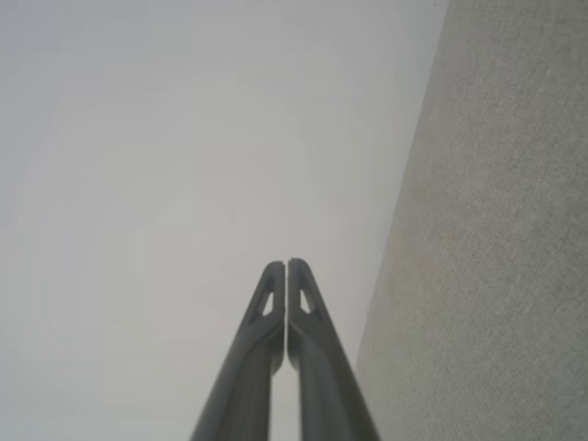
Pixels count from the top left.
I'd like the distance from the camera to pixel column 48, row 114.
41.8 cm.
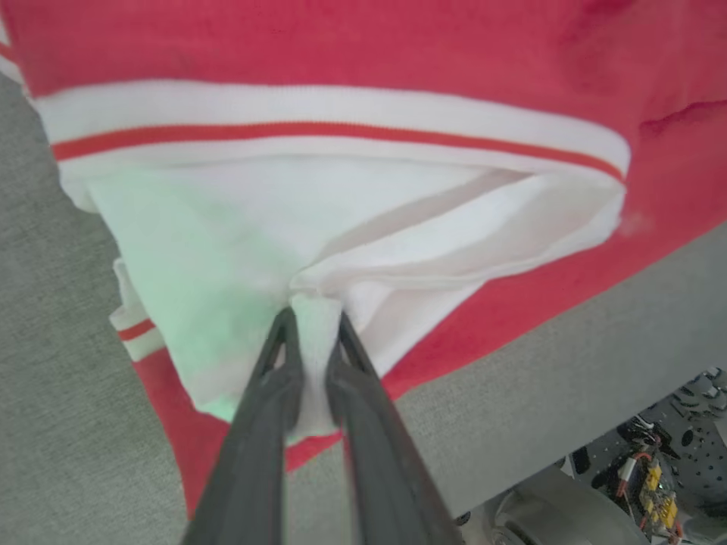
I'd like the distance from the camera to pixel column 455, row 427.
18.1 cm.
